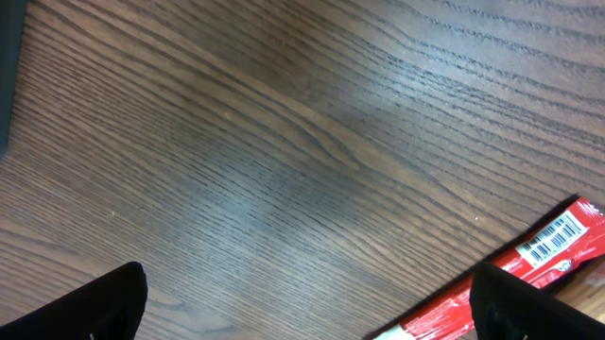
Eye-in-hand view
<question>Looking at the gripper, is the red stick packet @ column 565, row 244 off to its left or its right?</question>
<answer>right</answer>
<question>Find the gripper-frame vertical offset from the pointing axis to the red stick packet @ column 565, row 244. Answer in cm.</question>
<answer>down 3.5 centimetres</answer>
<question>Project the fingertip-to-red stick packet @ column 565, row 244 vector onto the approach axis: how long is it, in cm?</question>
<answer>roughly 5.9 centimetres</answer>
